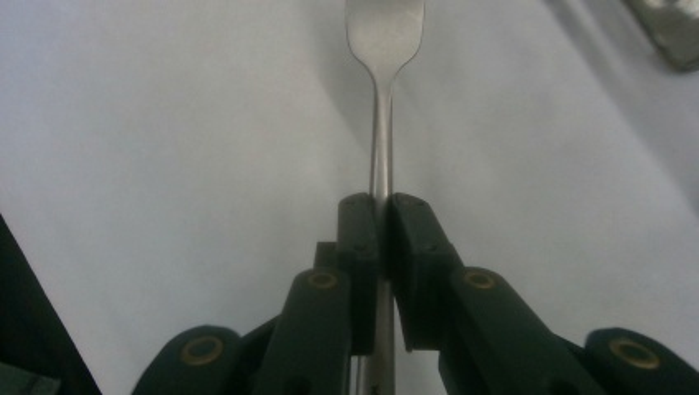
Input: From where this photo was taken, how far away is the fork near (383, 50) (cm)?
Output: 8.9
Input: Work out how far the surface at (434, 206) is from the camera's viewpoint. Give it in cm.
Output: 13.6
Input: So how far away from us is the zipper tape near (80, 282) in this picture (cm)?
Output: No zipper tape in this image
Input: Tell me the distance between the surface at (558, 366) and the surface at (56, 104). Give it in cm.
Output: 17.8
